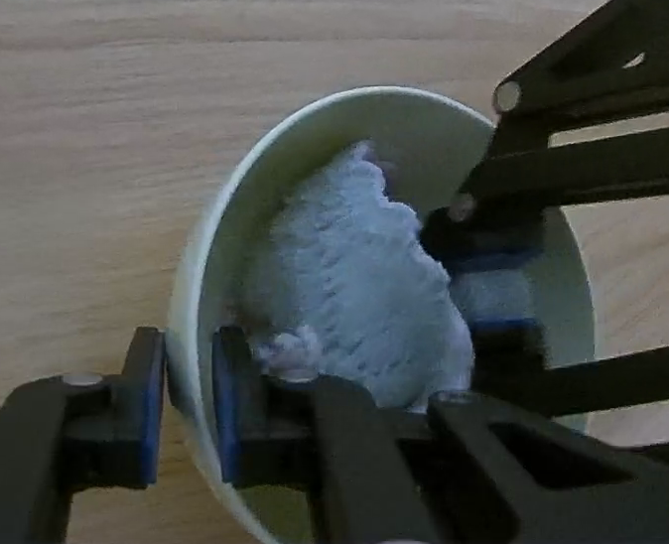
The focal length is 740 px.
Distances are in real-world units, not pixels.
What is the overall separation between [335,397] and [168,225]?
14.6cm

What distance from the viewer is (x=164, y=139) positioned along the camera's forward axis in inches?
9.30

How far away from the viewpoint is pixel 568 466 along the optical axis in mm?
86

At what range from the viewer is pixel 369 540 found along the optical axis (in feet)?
0.219

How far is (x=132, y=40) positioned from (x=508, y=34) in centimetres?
17.4

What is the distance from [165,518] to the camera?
0.212 metres

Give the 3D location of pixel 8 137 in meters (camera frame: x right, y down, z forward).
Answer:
(-0.098, -0.039, 0.210)

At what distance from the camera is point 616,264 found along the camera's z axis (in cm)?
34.5

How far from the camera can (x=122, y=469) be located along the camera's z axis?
0.312ft

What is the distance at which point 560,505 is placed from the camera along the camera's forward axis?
0.237ft

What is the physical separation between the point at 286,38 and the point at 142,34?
0.179ft

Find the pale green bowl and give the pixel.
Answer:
(294, 141)

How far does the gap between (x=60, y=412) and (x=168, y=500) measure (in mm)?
134

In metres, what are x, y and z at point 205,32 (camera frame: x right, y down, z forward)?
(-0.044, -0.083, 0.248)

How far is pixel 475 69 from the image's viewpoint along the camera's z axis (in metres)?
0.309
